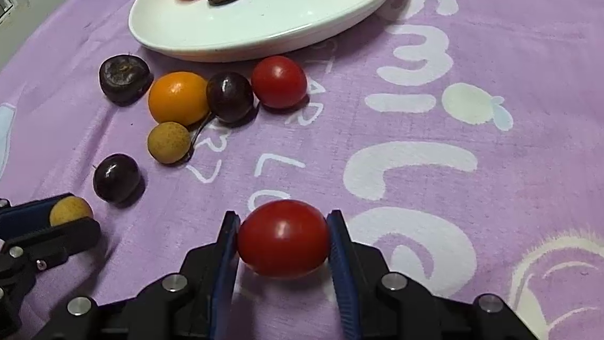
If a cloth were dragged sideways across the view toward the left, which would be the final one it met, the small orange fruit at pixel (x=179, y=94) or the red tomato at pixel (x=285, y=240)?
the small orange fruit
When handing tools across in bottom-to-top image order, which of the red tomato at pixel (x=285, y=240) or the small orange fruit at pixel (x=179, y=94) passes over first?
the red tomato
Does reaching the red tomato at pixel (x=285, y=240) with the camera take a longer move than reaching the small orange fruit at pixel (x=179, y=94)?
no
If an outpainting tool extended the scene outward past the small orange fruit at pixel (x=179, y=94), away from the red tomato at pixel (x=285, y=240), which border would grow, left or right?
left
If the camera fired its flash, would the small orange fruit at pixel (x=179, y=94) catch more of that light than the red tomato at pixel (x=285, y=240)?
no
